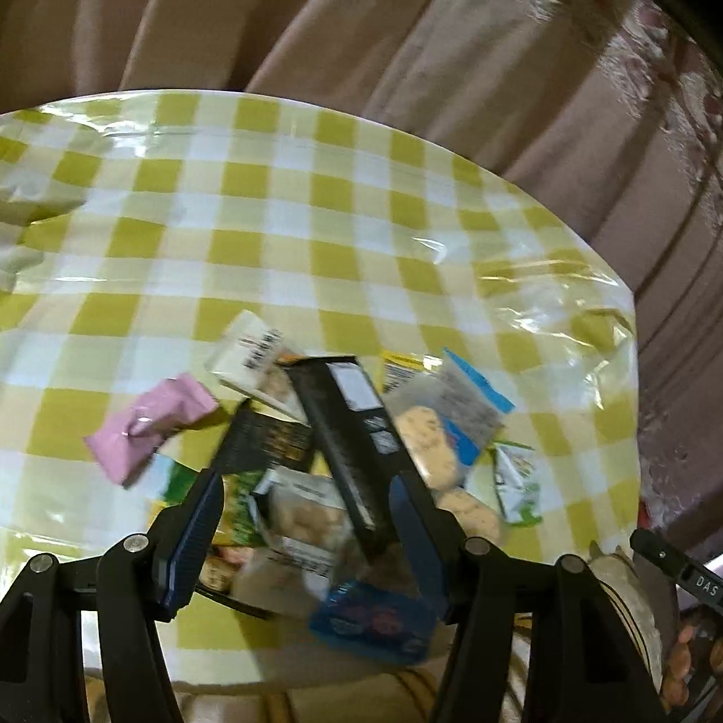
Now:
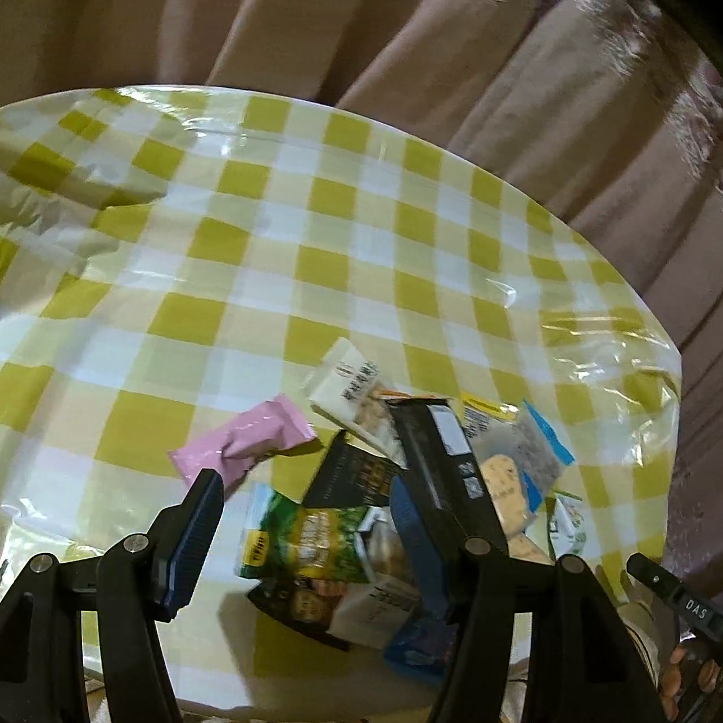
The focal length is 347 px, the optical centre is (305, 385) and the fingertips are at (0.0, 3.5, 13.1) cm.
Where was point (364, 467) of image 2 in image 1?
[269, 432]
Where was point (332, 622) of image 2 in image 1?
[239, 589]
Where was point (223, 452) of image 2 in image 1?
[129, 432]
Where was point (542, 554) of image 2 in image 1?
[488, 510]
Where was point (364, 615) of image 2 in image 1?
[271, 581]
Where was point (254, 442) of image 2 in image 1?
[157, 419]
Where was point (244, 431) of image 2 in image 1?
[147, 410]
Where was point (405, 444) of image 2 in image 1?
[303, 404]
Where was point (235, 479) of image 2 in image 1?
[144, 456]
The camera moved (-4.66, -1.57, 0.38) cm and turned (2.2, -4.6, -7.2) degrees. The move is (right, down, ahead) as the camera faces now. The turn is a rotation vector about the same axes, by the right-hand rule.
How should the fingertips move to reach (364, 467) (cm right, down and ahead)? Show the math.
Match in image 1: (269, 432)
Lens distortion: small
Without the rotation = (269, 432) rotated by (-2.2, 4.6, 7.2) degrees = (290, 442)
Disparity in x = 290 - 364 = -74 px
Pixels from centre = 290 - 305 = -15 px
Depth = (focal length · move right - pixels from centre · move ahead) / disparity = (347 · (-4.66) - (-15) · 0.38) / (-74) = (-1617.02 - (-5.7)) / (-74) = -1611.32 / (-74) = 21.8 cm
Right of the camera ≈ 3.8 cm
Down from the camera ≈ 5.3 cm
Offset = (right, down, depth) - fingertips = (3.8, 5.3, 21.8) - (0.0, 3.5, 13.1) = (3.8, 1.8, 8.7) cm
Is that point where the fingertips would close? no
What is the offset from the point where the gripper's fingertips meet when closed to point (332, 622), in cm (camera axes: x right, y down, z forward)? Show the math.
Match in image 1: (239, 589)
Lens distortion: too large to triangulate
Estimated depth ≈ 14.3 cm
Right of the camera ≈ 1.3 cm
Down from the camera ≈ 11.8 cm
Offset = (right, down, depth) - fingertips = (1.3, 11.8, 14.3) - (0.0, 3.5, 13.1) = (1.3, 8.3, 1.2) cm
Is that point where the fingertips would close? no
